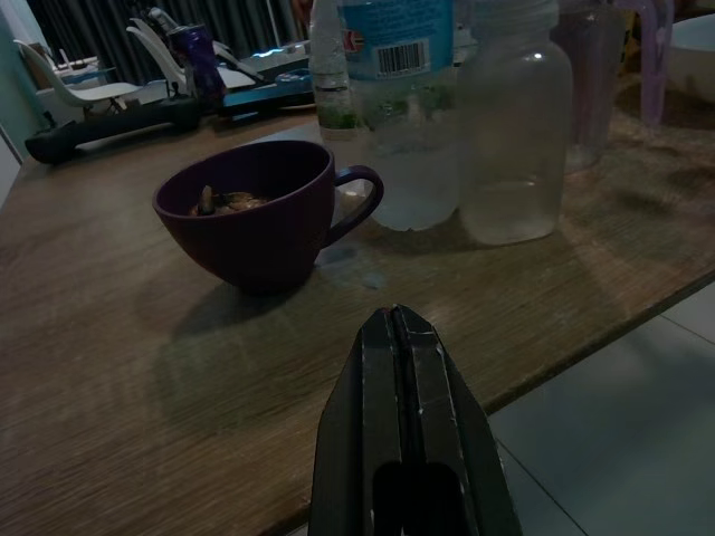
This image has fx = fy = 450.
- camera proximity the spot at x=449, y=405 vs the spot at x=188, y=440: The spot at x=449, y=405
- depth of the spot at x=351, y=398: 80 millimeters
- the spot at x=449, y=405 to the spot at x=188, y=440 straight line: 133 millimeters
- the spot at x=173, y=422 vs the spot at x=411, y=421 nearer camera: The spot at x=411, y=421
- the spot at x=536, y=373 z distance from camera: 124 millimeters
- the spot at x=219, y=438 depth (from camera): 162 millimeters
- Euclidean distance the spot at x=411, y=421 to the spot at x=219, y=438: 115 millimeters
